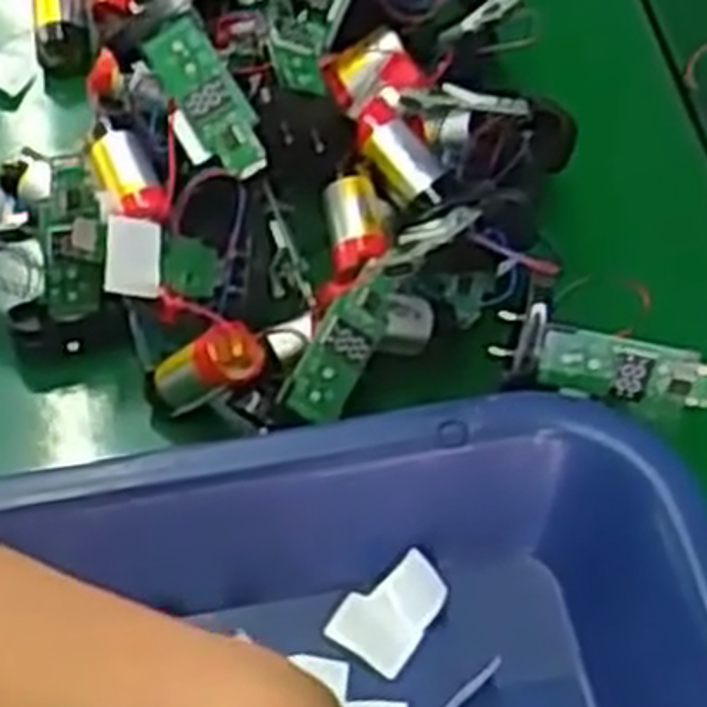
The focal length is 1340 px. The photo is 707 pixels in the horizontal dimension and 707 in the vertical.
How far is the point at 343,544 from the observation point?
0.327 metres

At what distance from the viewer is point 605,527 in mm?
327

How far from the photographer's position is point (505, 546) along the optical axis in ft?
1.078

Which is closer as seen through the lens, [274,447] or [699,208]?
[274,447]

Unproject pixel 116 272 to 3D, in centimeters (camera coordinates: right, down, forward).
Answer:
(-6.1, -2.1, 34.5)

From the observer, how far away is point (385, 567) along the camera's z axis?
0.329 meters

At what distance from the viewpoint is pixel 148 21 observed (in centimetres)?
35.0

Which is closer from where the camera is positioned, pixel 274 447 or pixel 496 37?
pixel 274 447

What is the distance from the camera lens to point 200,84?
35.1 centimetres

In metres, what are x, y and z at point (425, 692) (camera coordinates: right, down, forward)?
(0.017, 0.081, 0.319)

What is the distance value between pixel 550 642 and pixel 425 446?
0.056 m

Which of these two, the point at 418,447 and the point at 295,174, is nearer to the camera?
the point at 418,447

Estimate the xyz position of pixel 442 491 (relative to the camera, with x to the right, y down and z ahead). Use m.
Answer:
(0.021, 0.033, 0.326)

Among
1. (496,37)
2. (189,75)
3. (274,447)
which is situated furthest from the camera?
(496,37)

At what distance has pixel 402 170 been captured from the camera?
37.3 centimetres

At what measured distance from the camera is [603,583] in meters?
0.328

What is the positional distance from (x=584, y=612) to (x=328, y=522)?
0.066 metres

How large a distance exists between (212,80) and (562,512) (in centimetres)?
14.1

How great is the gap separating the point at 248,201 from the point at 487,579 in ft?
0.385

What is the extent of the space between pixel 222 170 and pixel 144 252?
29mm

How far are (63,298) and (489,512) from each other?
0.125 m

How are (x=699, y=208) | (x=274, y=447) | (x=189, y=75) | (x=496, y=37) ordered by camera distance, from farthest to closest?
(x=699, y=208), (x=496, y=37), (x=189, y=75), (x=274, y=447)

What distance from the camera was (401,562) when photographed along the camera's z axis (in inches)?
12.95
